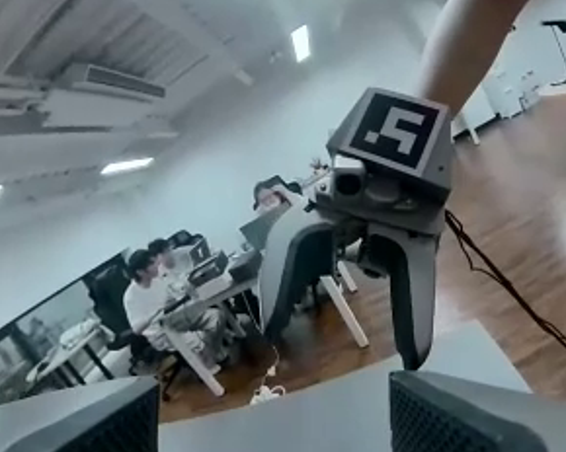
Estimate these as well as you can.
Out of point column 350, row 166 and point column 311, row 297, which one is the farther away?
point column 311, row 297
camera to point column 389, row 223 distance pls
0.21 m
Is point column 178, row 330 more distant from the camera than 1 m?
yes
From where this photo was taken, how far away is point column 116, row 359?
3.54 m
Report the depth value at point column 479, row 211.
2.40 m
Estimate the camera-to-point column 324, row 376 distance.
1.68 m
